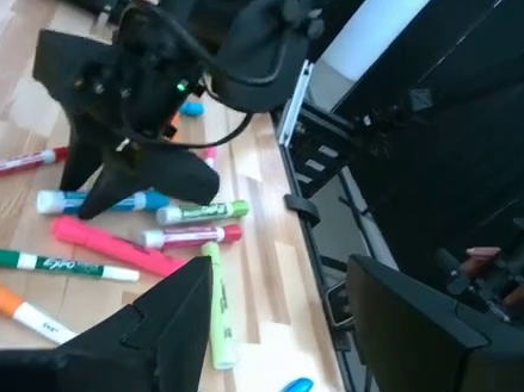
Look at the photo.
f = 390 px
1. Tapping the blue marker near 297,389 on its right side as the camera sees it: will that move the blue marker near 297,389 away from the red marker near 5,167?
no
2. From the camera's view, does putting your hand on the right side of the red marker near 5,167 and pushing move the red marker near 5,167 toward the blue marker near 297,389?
no
